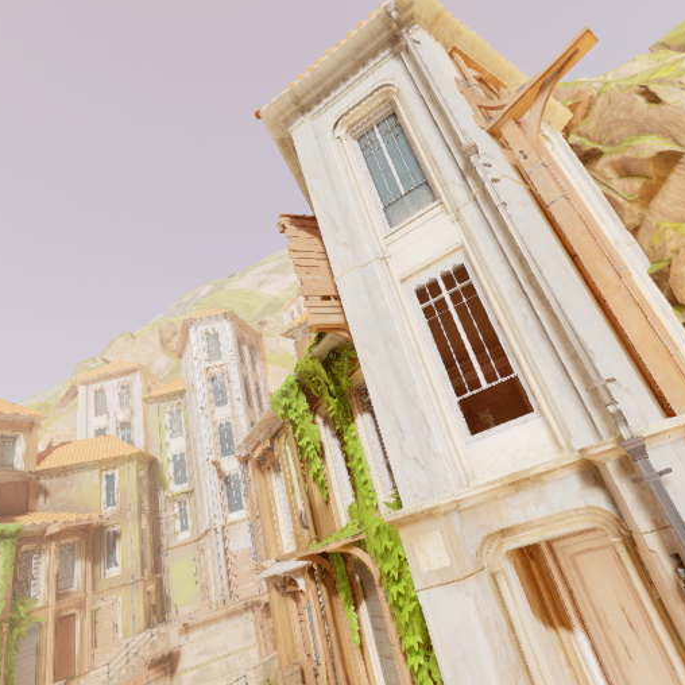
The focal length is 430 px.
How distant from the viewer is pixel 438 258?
270 inches

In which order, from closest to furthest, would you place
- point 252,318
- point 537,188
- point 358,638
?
point 537,188, point 358,638, point 252,318

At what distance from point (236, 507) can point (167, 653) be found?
27.6 feet

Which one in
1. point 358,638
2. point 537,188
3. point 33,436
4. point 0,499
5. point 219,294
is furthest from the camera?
point 219,294

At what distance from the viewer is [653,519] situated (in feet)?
14.5

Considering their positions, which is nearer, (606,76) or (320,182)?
(320,182)

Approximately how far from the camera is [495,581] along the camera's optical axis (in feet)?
18.5

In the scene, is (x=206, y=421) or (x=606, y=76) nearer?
(x=606, y=76)

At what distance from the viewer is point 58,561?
29.3 m

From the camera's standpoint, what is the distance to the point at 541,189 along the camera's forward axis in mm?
6094

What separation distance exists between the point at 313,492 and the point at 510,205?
9721 millimetres

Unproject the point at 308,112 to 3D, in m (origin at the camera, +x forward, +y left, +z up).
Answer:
(8.96, 0.73, 4.95)

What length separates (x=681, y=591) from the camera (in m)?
4.21

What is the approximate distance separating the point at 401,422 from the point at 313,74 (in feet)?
23.4

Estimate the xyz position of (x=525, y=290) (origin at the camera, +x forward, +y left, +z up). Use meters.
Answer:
(5.70, -2.50, 0.72)

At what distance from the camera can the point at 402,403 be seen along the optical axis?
254 inches

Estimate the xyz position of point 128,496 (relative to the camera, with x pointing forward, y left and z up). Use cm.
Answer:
(3274, 1511, -1083)

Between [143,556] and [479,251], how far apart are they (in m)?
35.8

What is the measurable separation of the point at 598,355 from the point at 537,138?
3.47 m

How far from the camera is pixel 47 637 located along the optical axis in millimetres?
27258

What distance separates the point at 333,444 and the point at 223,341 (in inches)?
1007

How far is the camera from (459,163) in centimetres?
664

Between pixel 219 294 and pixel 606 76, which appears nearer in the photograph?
pixel 606 76
